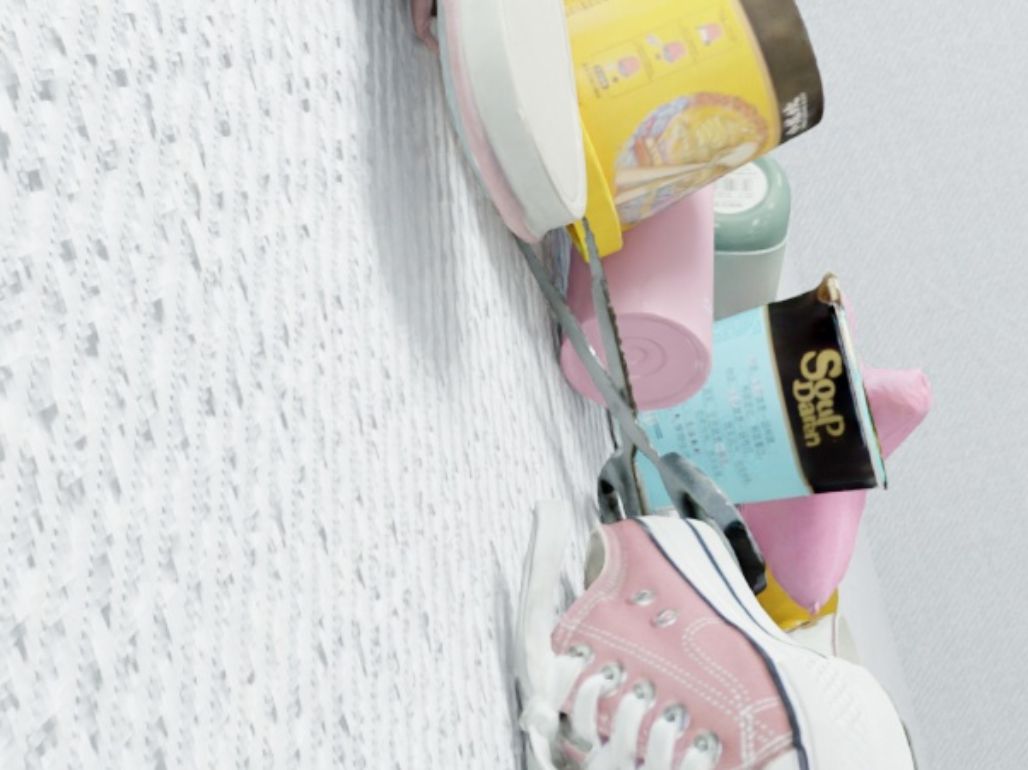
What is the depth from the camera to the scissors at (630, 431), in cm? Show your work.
Edge pixels: (572, 225), (762, 592)
Actual span across the view ≈ 16.4 cm
Span in the image = √((762 - 572)² + (592 - 225)²) = 413 px
Focal length ≈ 1570 px
Depth = focal length · actual span / span in the image = 1570 · 16.4 / 413 = 62.3 cm
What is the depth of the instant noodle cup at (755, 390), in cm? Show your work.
Edge pixels: (646, 435), (863, 380)
Actual span across the view ≈ 10.9 cm
Span in the image = √((863 - 646)² + (435 - 380)²) = 224 px
Depth = focal length · actual span / span in the image = 1570 · 10.9 / 224 = 76.4 cm
